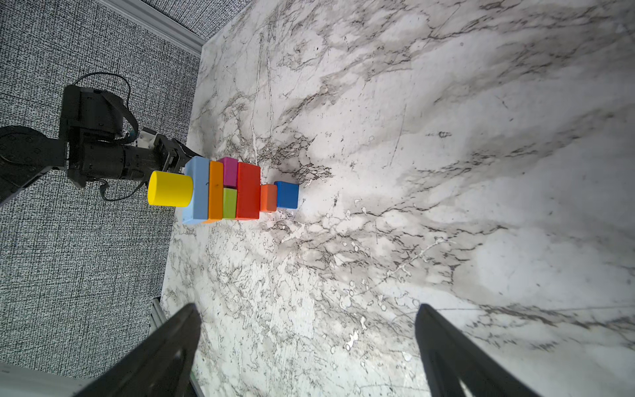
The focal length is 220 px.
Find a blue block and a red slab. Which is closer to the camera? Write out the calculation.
Blue block: pixel (197, 167), depth: about 22.1 cm
Red slab: pixel (248, 186), depth: about 25.5 cm
Compare the depths: 22.1 < 25.5
Closer: blue block
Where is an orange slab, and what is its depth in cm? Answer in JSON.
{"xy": [268, 189], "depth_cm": 25.8}
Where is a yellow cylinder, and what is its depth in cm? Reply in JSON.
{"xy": [170, 188], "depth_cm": 20.1}
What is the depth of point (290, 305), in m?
0.271
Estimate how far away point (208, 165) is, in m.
0.229
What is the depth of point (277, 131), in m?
0.334
